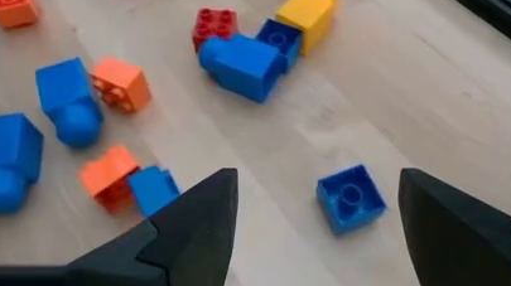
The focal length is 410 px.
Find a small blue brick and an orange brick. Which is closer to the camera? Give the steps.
Small blue brick: at (351, 203), depth ≈ 24.8 cm
Orange brick: at (119, 78), depth ≈ 28.5 cm
Depths: 24.8 < 28.5
Answer: small blue brick
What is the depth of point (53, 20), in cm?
35.6
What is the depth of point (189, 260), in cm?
6.8
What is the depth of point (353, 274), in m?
0.246
